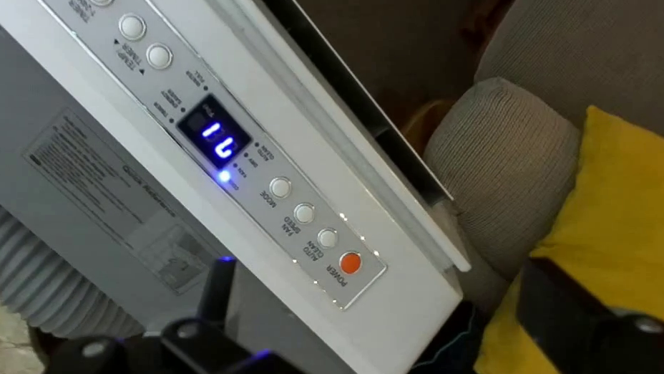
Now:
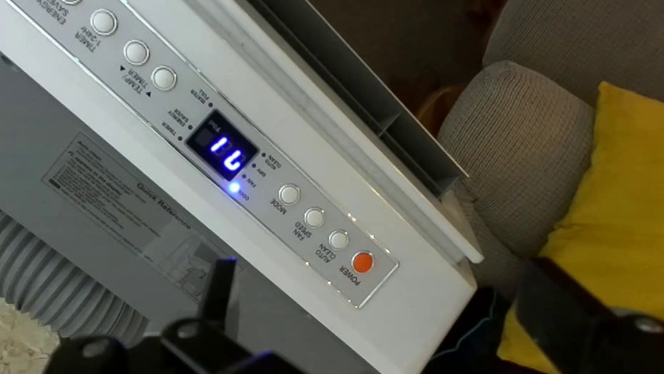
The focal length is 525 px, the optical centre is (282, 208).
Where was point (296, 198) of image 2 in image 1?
[287, 192]
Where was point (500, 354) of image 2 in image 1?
[477, 368]
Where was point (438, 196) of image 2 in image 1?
[431, 202]
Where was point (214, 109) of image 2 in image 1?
[209, 93]
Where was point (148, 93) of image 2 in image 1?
[141, 70]
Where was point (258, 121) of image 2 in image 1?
[253, 109]
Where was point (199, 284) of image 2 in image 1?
[182, 277]
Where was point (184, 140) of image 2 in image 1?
[175, 123]
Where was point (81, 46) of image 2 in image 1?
[75, 15]
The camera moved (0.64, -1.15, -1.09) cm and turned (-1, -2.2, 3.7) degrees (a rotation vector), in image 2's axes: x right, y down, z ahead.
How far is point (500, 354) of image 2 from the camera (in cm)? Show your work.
In image 1: (477, 368)
Lens distortion: small
Corrected for the turn = (477, 368) rotated by (1, 2.2, -3.7) degrees = (509, 347)
Shift in x = 509 - 500 = 9 px, too small to triangulate
Depth ≈ 70.0 cm
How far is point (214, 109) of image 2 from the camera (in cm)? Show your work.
In image 1: (209, 93)
Lens distortion: small
Corrected for the turn = (209, 93) rotated by (1, 2.2, -3.7) degrees = (222, 88)
Shift in y = 88 - 109 = -21 px
Pixels from centre = 88 - 208 = -120 px
Depth = (focal length · move down - pixels from centre · move ahead) / shift = (525 · (-1.15) - (-120) · (-1.09)) / (-21) = (-603.75 - 130.8) / (-21) = -734.55 / (-21) = 35.0 cm
